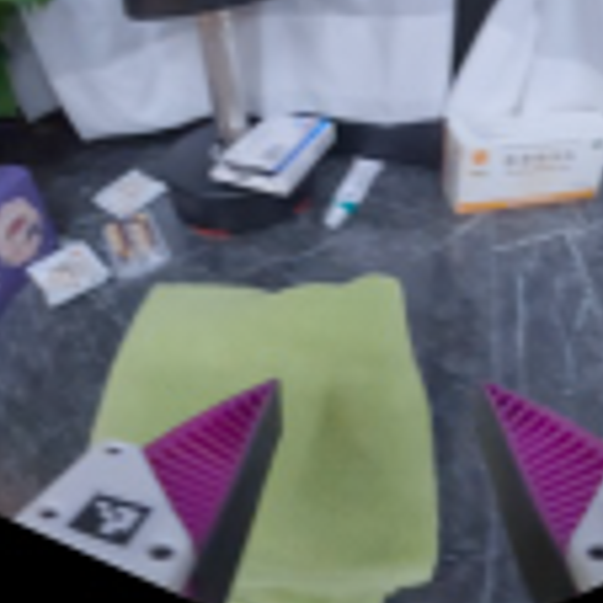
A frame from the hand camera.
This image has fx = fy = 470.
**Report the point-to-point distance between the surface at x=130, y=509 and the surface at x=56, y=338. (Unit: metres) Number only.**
0.347

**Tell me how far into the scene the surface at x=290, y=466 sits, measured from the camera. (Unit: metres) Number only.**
0.236

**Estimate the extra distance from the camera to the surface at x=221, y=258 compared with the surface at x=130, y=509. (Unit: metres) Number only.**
0.340

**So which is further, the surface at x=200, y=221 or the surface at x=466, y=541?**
surface at x=200, y=221

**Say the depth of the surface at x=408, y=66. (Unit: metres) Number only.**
0.387

